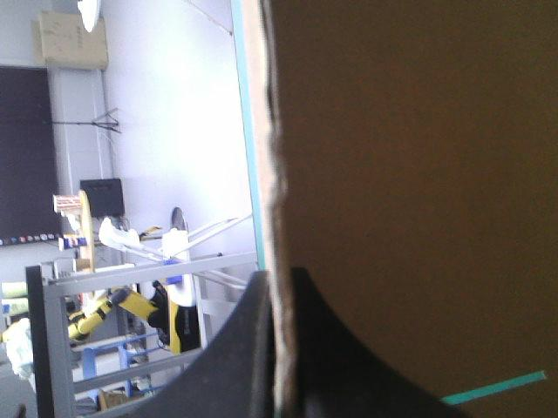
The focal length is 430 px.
Depth reading at the spot at [77, 174]? (Unit: feet)
13.2 feet from the camera.
Straight-line distance, the spot at [194, 214] to the spot at [137, 127]? (Unit: feet)
That's roughly 4.5 feet.
Calculate the distance from the spot at [160, 181] to the spot at [77, 174]. (Unit: feet)
Best guess: 4.0 feet.
Depth reading at the spot at [213, 37]? (Unit: feet)
Its depth is about 8.1 feet.
